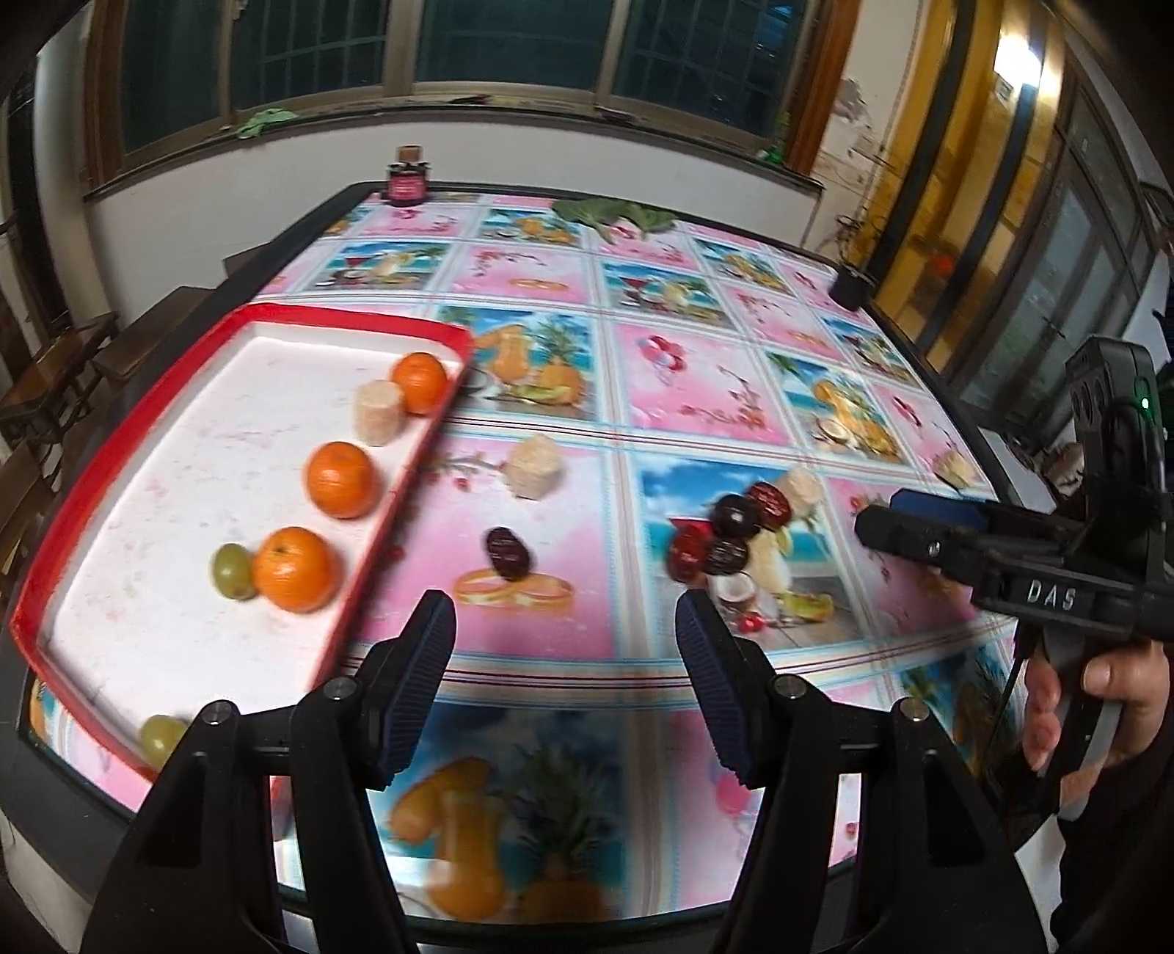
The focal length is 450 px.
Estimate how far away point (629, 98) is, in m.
1.017
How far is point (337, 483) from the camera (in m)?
0.185
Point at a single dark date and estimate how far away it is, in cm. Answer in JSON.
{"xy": [508, 552], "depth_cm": 19.6}
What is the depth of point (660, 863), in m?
0.126
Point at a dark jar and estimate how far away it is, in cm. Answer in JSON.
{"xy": [409, 182], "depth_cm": 49.9}
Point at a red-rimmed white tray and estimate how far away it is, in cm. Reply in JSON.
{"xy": [353, 318], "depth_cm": 27.8}
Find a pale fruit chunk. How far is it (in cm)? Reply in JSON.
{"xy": [378, 413], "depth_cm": 22.1}
